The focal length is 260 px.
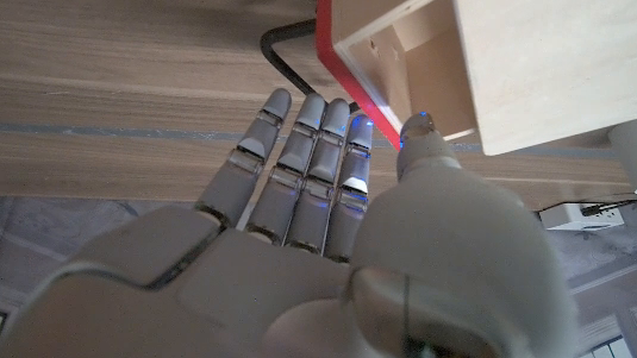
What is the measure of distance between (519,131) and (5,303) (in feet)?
2.600

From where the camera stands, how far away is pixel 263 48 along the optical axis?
23.8 centimetres

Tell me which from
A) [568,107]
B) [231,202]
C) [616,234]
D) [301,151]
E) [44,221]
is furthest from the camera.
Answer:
[616,234]

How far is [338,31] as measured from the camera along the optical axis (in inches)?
4.74

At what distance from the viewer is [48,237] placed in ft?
1.702

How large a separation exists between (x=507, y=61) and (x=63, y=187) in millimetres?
680

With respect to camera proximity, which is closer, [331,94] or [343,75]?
[343,75]

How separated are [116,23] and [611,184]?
830 mm

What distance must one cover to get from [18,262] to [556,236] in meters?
1.188

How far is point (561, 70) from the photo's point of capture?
0.123 metres

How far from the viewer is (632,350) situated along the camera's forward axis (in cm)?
57.4

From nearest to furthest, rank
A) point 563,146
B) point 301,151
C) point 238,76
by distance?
1. point 301,151
2. point 238,76
3. point 563,146

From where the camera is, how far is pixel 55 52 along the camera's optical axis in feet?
0.791

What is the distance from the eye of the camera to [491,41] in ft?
0.358

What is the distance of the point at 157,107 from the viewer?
30.8cm

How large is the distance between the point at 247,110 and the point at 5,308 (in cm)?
58.1

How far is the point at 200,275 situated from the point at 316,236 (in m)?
0.048

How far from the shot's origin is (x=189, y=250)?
0.066 meters

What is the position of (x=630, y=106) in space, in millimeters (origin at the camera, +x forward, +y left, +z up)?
(146, -171, 37)

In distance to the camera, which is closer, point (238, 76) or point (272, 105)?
point (272, 105)

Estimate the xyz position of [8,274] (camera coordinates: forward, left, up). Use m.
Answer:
(0.493, 0.579, -0.165)

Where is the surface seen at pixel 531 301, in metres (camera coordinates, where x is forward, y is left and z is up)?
(0.043, -0.035, -0.019)

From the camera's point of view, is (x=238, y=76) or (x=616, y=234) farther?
(x=616, y=234)
